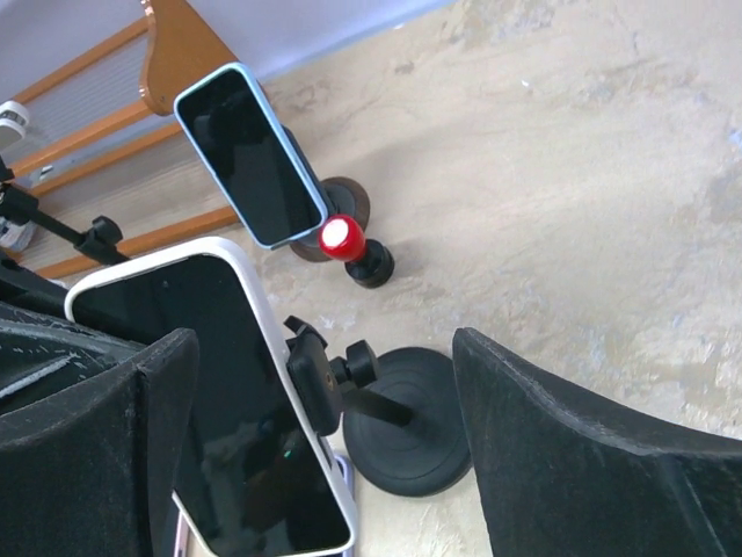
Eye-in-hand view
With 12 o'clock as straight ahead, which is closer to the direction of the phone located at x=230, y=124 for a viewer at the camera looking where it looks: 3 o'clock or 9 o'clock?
9 o'clock

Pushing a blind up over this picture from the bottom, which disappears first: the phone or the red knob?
the red knob

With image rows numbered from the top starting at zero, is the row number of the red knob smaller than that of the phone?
no

